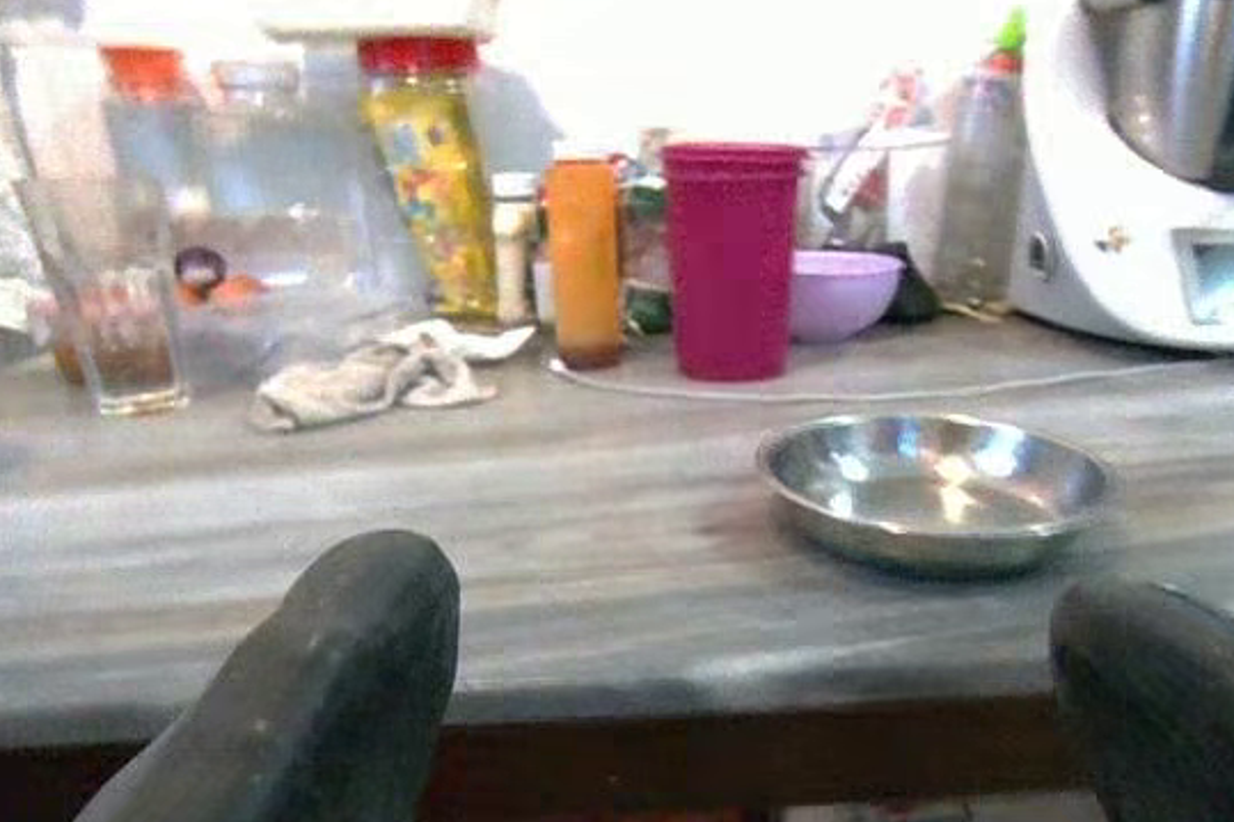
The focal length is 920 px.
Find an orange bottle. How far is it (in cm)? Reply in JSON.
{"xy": [584, 259], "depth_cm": 67.3}
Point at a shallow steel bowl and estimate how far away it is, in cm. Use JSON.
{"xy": [937, 481], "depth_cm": 44.4}
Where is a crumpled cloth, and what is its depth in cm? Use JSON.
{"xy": [378, 372], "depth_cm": 62.0}
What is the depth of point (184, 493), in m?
0.480
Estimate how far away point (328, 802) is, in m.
0.068
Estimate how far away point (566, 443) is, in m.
0.541
